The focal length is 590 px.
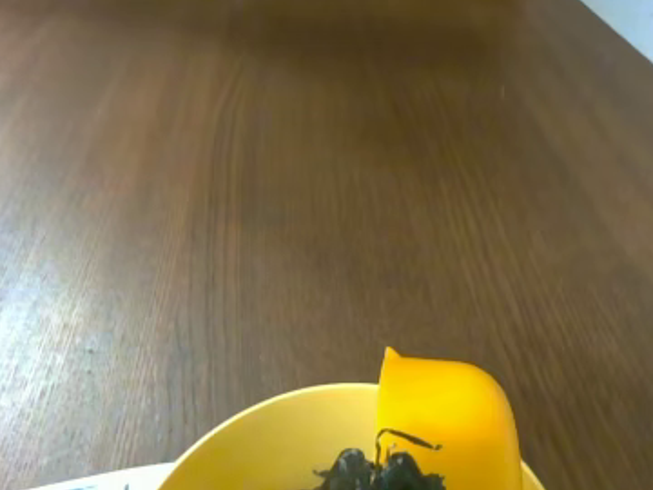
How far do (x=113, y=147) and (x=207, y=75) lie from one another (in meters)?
0.139

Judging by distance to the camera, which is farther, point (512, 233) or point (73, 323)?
point (512, 233)

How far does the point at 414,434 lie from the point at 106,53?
63.2cm

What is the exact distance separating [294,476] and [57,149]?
391 millimetres

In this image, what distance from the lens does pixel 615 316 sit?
0.310m

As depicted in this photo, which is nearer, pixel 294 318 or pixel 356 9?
pixel 294 318

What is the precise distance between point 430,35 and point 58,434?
526 mm

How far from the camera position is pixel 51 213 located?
16.90 inches

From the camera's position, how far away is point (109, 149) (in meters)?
0.491

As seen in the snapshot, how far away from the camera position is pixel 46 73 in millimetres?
618

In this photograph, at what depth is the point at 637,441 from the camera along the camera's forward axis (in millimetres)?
253

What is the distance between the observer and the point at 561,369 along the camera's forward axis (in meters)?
0.288

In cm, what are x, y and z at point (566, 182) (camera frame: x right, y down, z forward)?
(17.3, -4.5, 41.0)

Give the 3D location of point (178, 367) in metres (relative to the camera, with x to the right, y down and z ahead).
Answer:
(-0.075, 0.064, 0.311)

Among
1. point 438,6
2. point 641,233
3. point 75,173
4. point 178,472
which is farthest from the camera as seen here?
point 438,6

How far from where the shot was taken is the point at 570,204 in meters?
0.391

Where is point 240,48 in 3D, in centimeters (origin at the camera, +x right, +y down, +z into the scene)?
(-8.8, -20.6, 63.5)

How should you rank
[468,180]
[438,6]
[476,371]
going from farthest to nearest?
[438,6], [468,180], [476,371]

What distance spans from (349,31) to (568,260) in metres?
0.410

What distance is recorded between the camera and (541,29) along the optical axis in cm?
63.0

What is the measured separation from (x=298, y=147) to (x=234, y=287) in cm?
16.0

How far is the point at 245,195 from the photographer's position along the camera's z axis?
0.427 metres

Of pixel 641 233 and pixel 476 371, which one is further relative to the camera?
pixel 641 233
